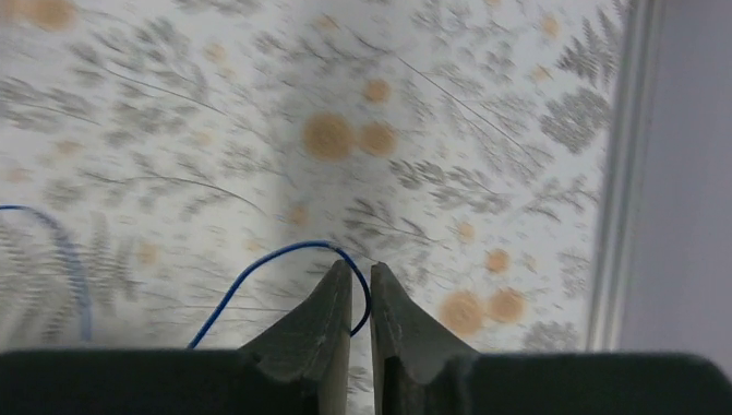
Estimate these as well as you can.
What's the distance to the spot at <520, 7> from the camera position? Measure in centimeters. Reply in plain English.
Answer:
I'd say 41.0 centimeters.
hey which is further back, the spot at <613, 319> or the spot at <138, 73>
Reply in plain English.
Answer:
That's the spot at <613, 319>.
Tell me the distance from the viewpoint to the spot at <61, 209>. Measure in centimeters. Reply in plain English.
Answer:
Approximately 34.4 centimeters.
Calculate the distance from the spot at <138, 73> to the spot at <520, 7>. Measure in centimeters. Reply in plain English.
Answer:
Around 32.0 centimeters.
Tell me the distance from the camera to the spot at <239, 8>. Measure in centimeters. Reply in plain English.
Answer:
Approximately 37.0 centimeters.
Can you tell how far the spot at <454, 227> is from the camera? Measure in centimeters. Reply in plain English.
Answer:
The spot at <454, 227> sits about 39.4 centimeters away.
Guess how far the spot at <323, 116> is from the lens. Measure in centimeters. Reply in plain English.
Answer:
It's 37.9 centimeters away.
